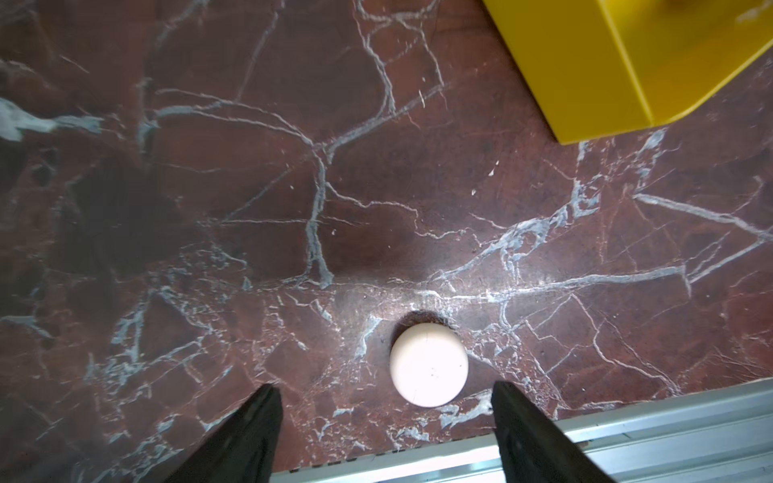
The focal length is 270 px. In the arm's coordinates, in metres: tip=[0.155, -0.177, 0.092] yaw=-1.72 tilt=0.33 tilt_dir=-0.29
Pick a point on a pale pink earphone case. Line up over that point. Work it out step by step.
Pale pink earphone case: at (428, 364)
Where the gripper would land: (379, 302)
Gap right in the image ≈ 0.029 m
Gap up in the image ≈ -0.030 m
Image right, in the arm's axes = (cos(yaw), sin(yaw)) = (cos(-1.72), sin(-1.72)) = (-0.149, -0.989)
Image up, in the arm's axes = (-sin(yaw), cos(yaw)) = (0.989, -0.149)
Move = gap right × image right + gap up × image up = 0.029 × (-0.149, -0.989) + (-0.030) × (0.989, -0.149) = (-0.034, -0.024) m
Goal = tip + move = (0.155, -0.177) + (-0.034, -0.024) = (0.121, -0.201) m
Distance to move = √((-0.034)² + (-0.024)²) = 0.042 m
Lined up before the move (within 0.02 m)? 0.042 ≥ 0.02, so no
